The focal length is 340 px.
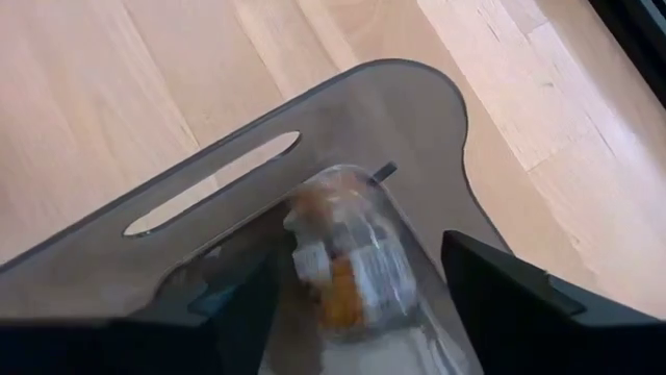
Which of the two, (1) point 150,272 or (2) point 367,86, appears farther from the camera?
(2) point 367,86

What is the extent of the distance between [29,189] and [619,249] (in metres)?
0.30

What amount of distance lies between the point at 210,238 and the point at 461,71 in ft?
0.52

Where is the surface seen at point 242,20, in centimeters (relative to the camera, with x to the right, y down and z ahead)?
(-4.7, -8.9, 17.8)

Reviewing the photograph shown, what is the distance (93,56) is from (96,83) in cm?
1.4

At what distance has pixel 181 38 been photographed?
6.76 inches

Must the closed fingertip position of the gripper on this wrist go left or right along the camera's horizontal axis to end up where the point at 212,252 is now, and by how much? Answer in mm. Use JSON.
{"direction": "left", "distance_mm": 64}

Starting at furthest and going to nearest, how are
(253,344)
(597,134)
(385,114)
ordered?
(597,134) → (385,114) → (253,344)

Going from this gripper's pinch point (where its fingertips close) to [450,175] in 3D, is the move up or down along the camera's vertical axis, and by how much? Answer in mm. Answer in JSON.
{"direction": "up", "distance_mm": 25}

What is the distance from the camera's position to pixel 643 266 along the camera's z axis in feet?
0.60

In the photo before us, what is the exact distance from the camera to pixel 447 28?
0.19m

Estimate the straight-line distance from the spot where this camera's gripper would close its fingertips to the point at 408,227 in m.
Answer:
0.06

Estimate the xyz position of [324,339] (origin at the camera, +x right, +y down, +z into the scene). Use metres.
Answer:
(-0.003, 0.068, 0.151)

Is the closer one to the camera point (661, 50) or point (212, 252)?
point (212, 252)

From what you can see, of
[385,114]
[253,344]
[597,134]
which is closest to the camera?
[253,344]

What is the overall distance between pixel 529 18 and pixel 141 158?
0.756 ft

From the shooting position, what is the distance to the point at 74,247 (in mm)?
145

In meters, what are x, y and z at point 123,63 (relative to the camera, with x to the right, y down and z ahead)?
(-0.104, -0.063, 0.166)

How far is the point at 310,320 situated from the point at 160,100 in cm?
12.8

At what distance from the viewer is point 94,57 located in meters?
0.17

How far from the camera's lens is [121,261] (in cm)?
14.5

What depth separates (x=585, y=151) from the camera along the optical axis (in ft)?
0.62

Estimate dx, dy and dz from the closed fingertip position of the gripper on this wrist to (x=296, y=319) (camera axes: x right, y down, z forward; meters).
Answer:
(-0.026, 0.039, 0.040)

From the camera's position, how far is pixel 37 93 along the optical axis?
0.16 metres

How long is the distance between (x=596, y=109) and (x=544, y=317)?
0.19 meters

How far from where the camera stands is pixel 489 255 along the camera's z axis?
0.272ft
